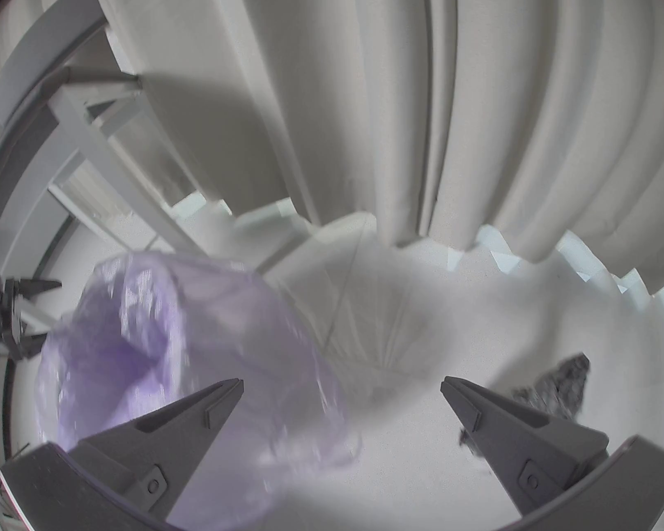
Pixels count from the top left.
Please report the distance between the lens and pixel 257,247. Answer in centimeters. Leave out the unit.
47.7
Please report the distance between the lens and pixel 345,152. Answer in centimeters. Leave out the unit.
31.7
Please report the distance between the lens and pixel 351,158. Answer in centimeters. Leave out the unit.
32.5
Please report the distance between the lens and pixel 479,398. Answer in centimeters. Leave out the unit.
5.9
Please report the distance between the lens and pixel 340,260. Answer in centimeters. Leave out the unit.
41.1
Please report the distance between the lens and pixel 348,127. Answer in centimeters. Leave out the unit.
27.4
